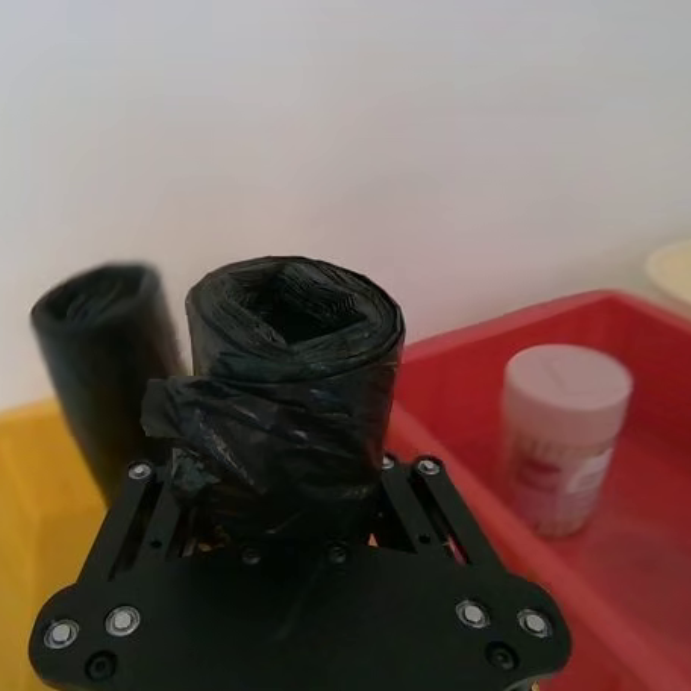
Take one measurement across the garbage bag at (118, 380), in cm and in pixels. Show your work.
Real size ≈ 4.0 cm
Opposite edges: (60, 401), (179, 359)
Apparent size = √((179 - 60)² + (401 - 359)²) = 126 px
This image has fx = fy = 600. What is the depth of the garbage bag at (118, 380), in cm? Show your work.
Distance = focal length · real size / apparent size = 600 · 4.0 / 126 = 19.0 cm
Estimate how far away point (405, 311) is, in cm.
38.9
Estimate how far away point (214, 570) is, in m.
0.113
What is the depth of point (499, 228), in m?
0.390
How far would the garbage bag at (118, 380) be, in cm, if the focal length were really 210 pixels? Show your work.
Distance = focal length · real size / apparent size = 210 · 4.0 / 126 = 6.7 cm
